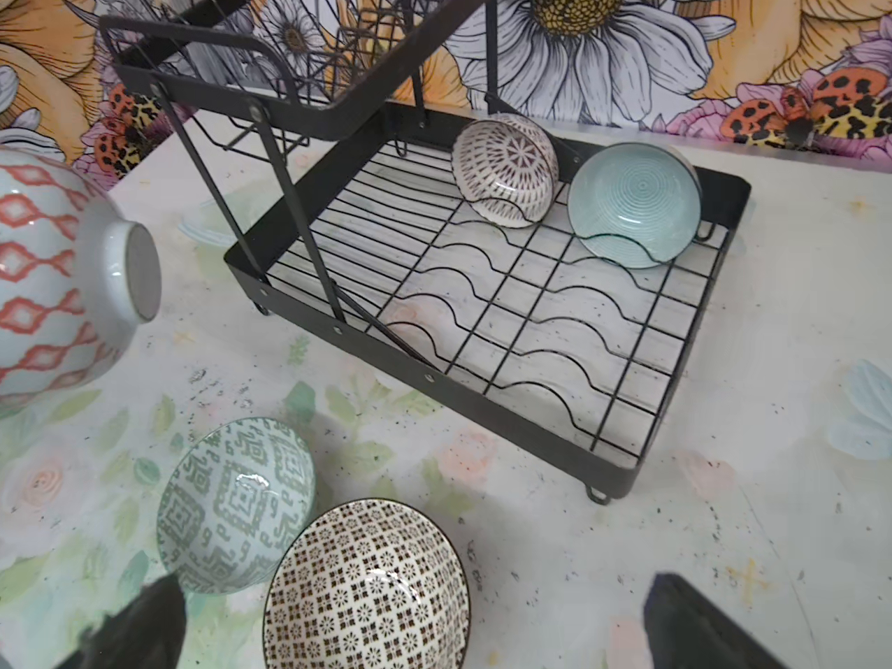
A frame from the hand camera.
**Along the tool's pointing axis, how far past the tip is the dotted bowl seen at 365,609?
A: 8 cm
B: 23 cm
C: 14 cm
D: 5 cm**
C: 14 cm

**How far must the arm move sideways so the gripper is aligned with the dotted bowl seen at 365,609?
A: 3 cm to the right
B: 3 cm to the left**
B: 3 cm to the left

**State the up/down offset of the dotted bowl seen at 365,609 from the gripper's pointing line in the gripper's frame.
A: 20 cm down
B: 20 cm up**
A: 20 cm down

